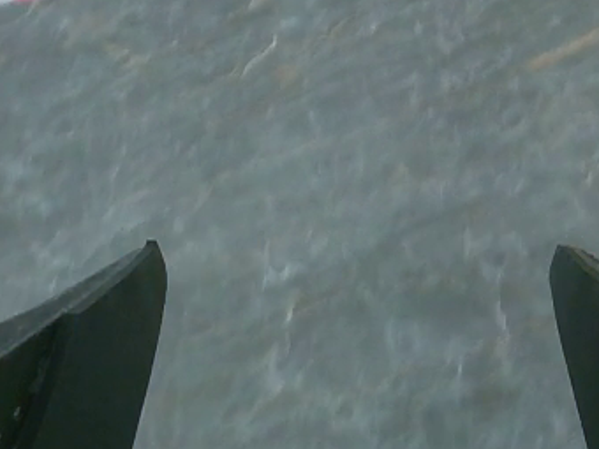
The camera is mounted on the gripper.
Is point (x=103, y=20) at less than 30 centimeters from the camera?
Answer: no
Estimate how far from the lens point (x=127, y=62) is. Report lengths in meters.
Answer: 0.592 meters
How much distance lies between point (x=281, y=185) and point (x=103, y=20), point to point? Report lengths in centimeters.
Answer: 25.8 centimeters
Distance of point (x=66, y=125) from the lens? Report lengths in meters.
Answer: 0.589 meters
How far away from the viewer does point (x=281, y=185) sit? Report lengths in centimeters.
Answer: 49.6 centimeters
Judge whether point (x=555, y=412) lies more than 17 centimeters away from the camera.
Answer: yes
